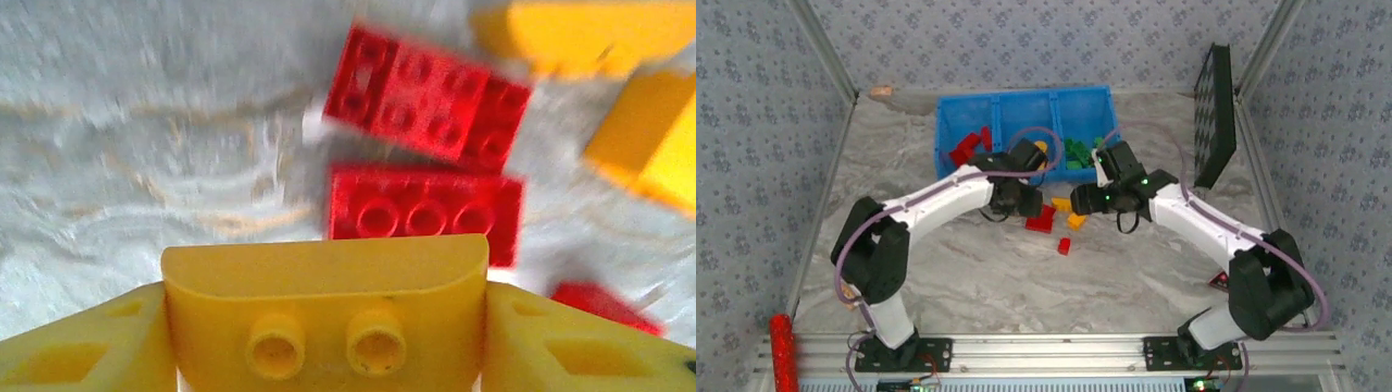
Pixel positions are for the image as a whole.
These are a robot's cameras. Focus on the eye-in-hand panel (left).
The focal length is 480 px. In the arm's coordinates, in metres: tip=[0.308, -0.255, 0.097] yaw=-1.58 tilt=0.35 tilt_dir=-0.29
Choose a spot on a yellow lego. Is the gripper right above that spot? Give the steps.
Yellow lego: pixel (324, 313)
Spot straight below the gripper: (324, 316)
Gap right in the image: about -0.001 m
Gap up in the image: about 0.008 m
Image right, in the arm's axes = (cos(yaw), sin(yaw)) = (cos(-1.58), sin(-1.58)) = (-0.009, -1.000)
Image up, in the arm's axes = (-sin(yaw), cos(yaw)) = (1.000, -0.009)
Move = gap right * image right + gap up * image up = -0.001 * (-0.009, -1.000) + 0.008 * (1.000, -0.009) = (0.008, 0.001) m
New position = tip + move = (0.308, -0.255) + (0.008, 0.001) = (0.316, -0.254) m
Length of the move = sqrt(0.008^2 + 0.001^2) = 0.008 m
Lined up (within 0.02 m)? 0.008 < 0.02, so yes
